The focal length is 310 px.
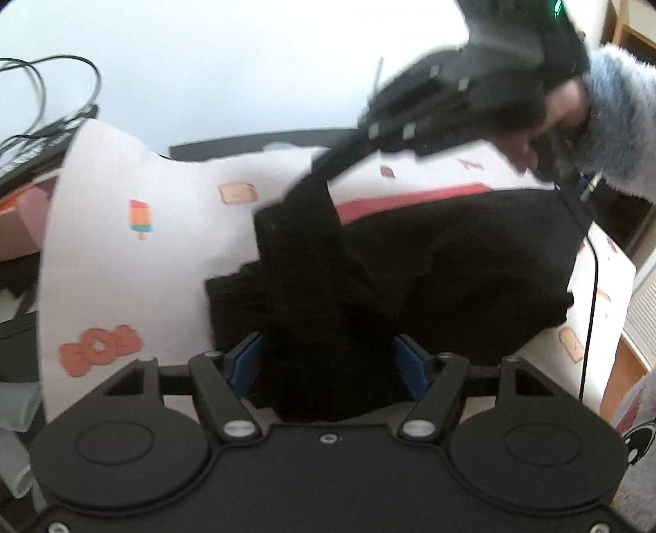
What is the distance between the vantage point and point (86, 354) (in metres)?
0.139

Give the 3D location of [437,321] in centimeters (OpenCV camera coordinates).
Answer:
(8.8, 4.3, 23.4)

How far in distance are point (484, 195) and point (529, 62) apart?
1.062 ft

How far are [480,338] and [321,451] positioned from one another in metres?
0.219

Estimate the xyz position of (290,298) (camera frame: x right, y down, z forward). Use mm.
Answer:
(-18, 15, 149)

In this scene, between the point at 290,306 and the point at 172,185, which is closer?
the point at 290,306

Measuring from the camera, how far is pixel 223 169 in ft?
1.134

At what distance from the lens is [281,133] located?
47.0 cm

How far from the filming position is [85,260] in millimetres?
174

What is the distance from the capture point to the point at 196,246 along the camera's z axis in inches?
9.52

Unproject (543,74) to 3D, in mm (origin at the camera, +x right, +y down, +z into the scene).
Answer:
(119, -107, 112)

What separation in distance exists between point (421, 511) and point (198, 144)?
1.577 feet

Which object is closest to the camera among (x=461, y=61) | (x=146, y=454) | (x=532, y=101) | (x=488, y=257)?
(x=146, y=454)

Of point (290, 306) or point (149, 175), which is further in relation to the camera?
point (149, 175)

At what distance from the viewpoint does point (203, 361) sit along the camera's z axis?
0.092m

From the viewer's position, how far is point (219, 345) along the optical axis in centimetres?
18.0

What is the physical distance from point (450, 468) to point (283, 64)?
20.81 inches

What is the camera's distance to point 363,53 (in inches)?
18.19

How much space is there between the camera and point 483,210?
1.180 feet

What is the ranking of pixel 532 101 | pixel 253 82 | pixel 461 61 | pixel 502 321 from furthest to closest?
pixel 253 82 → pixel 502 321 → pixel 461 61 → pixel 532 101

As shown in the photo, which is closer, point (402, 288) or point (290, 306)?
point (290, 306)

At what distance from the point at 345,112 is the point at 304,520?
603mm

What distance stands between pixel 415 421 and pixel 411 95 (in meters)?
0.163
